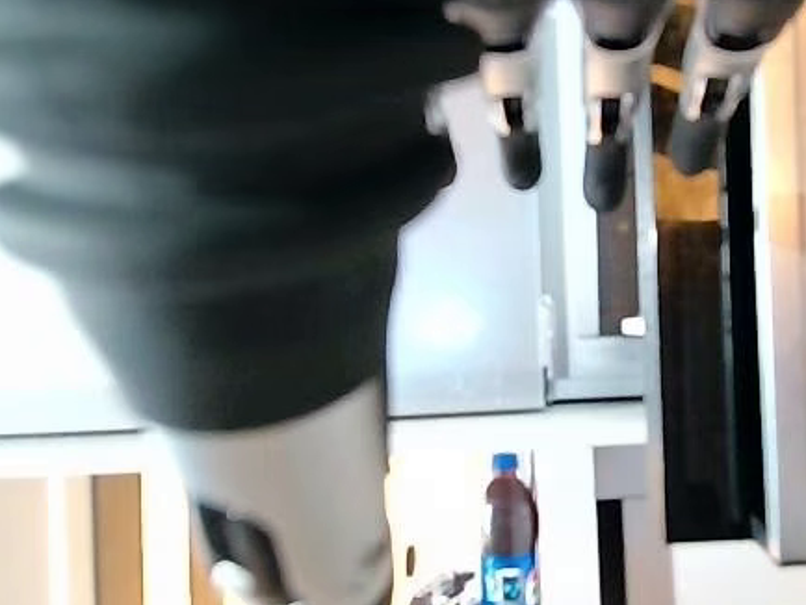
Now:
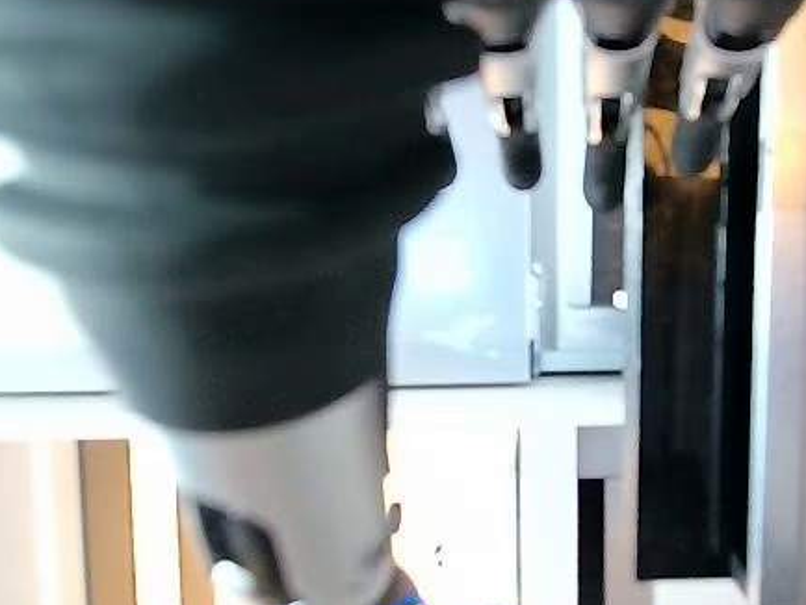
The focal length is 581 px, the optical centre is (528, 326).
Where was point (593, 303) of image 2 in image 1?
[602, 333]
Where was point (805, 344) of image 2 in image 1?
[803, 311]
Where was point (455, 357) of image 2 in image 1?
[472, 385]
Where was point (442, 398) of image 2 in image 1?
[460, 424]
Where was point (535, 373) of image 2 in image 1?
[549, 401]
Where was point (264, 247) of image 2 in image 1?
on the gripper
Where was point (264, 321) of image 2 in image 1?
on the gripper
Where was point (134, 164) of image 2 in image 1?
on the gripper
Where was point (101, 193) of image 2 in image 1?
on the gripper
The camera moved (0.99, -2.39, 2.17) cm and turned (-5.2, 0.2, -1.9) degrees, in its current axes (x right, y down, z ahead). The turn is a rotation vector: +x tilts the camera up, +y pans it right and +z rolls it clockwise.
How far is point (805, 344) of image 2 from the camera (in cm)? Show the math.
Match in image 1: (803, 311)
Lens distortion: small
Without the rotation = (803, 311) rotated by (5.2, -0.2, 1.9) degrees = (803, 267)
Shift in y = 267 − 344 = -77 px
Pixels from centre = 267 − 326 = -59 px
Depth = (focal length × move down − pixels from centre × move ahead) / shift = (581 × (-2.39) − (-59) × 2.17) / (-77) = (-1388.59 − (-128.03)) / (-77) = -1260.56 / (-77) = 16.4 cm
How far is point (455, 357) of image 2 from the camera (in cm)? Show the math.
Match in image 1: (472, 385)
Lens distortion: small
Without the rotation = (472, 385) rotated by (5.2, -0.2, 1.9) degrees = (469, 330)
Shift in y = 330 − 357 = -27 px
Pixels from centre = 330 − 326 = 4 px
Depth = (focal length × move down − pixels from centre × move ahead) / shift = (581 × (-2.39) − 4 × 2.17) / (-27) = (-1388.59 − 8.68) / (-27) = -1397.27 / (-27) = 51.8 cm
